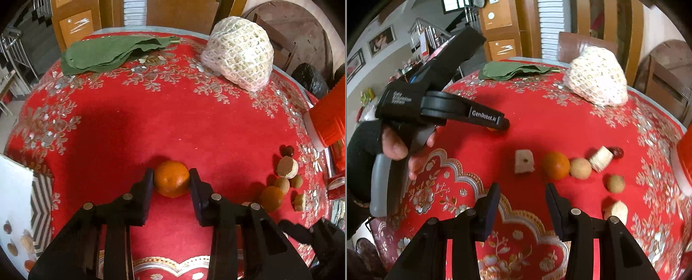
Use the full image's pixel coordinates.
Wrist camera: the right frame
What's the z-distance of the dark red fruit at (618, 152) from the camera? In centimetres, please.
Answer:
15.2 cm
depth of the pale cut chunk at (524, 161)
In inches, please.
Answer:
5.9 in
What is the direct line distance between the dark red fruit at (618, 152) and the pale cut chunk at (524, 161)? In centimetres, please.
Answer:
13.6 cm
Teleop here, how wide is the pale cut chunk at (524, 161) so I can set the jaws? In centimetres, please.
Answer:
2.2 cm
